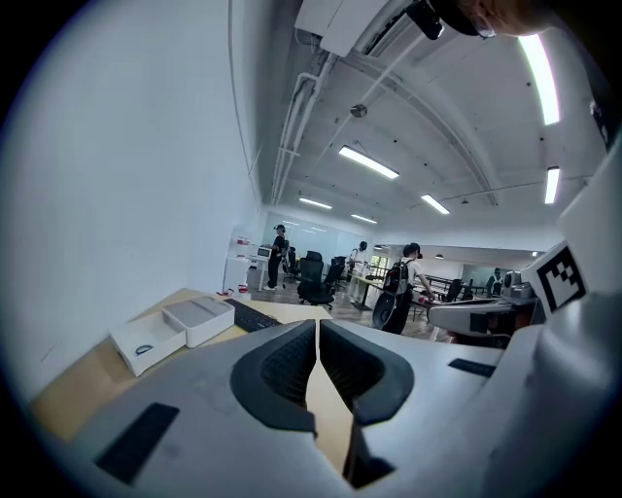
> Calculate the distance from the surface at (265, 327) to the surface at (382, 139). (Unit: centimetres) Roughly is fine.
Approximately 342 cm.
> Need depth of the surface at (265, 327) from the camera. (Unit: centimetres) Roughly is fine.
Around 60 cm.
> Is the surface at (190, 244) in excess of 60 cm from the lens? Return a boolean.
True
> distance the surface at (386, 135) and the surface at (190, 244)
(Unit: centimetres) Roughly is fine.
335 cm or so.
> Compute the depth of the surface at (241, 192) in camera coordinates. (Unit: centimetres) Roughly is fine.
184 cm.
